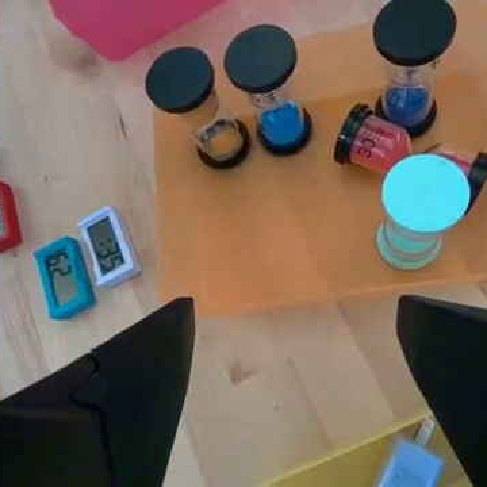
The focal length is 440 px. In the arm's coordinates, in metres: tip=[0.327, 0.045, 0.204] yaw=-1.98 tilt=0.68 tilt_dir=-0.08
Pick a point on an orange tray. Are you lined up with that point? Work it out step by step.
Orange tray: at (267, 223)
Spot straight below the gripper: (352, 349)
Gap right in the picture: about -0.062 m
Gap up in the picture: about 0.097 m
Picture right, in the arm's axes = (cos(yaw), sin(yaw)) = (cos(-1.98), sin(-1.98)) = (-0.398, -0.917)
Picture up, in the arm's axes = (-sin(yaw), cos(yaw)) = (0.917, -0.398)
Move = gap right * picture right + gap up * picture up = -0.062 * (-0.398, -0.917) + 0.097 * (0.917, -0.398) = (0.114, 0.018) m
Goal = tip + move = (0.327, 0.045) + (0.114, 0.018) = (0.441, 0.063) m
Distance to move = sqrt(0.114^2 + 0.018^2) = 0.115 m
Lined up (within 0.02 m)? 0.115 >= 0.02, so no
